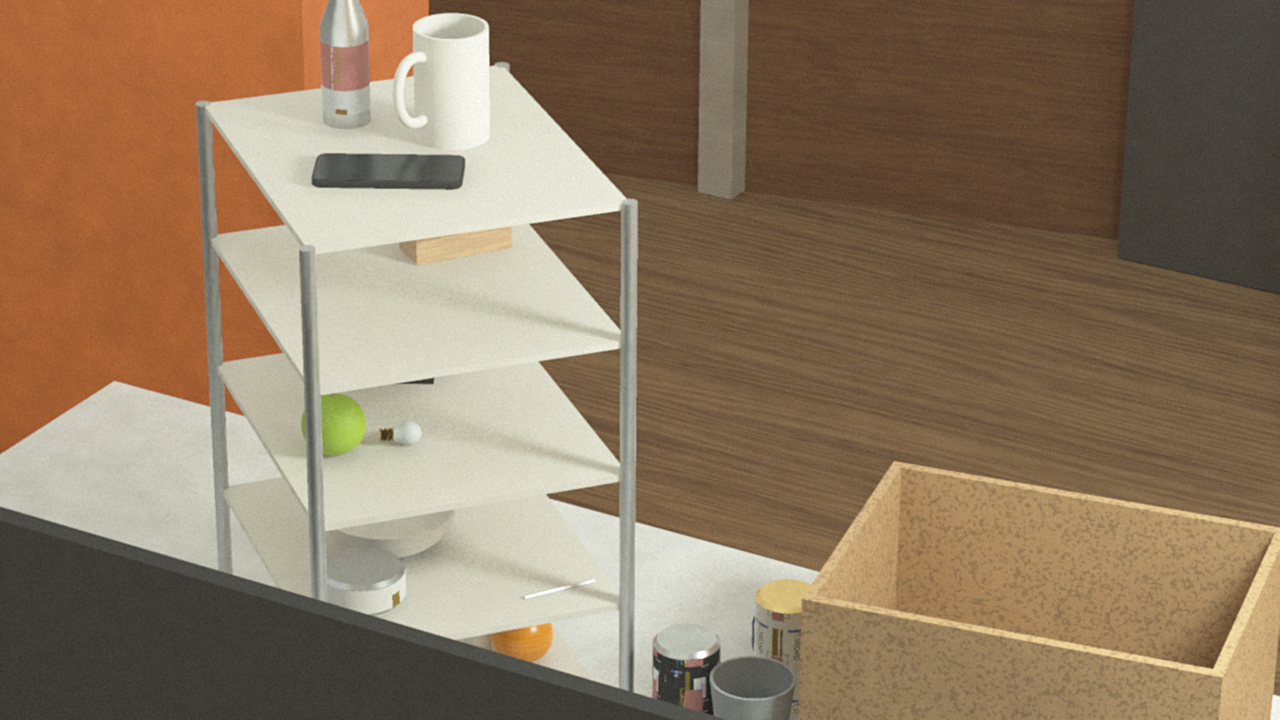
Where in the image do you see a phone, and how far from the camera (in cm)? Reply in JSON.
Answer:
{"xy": [388, 171], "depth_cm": 349.2}

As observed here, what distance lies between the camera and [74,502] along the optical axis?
413.0 centimetres

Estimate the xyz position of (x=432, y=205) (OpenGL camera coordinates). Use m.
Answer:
(-0.191, 0.142, -3.442)

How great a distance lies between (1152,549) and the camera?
12.078 feet

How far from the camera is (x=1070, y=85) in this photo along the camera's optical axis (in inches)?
260.41

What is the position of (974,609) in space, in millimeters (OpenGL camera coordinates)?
(339, -253, -3781)

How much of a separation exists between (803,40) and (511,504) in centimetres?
303.3

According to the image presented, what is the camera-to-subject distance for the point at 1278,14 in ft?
20.660

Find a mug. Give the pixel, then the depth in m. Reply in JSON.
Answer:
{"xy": [447, 82], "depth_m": 3.531}

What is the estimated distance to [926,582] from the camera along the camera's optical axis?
378.8 cm

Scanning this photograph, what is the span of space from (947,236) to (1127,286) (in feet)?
1.200

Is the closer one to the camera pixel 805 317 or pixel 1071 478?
pixel 1071 478

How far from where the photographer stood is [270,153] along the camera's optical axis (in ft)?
11.647

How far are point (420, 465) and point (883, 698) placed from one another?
19.53 inches

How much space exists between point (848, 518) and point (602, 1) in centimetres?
144.8

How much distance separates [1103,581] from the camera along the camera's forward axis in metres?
3.716

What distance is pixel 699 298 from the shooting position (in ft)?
21.239

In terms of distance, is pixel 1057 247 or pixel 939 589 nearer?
pixel 939 589

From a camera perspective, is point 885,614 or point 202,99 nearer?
point 885,614
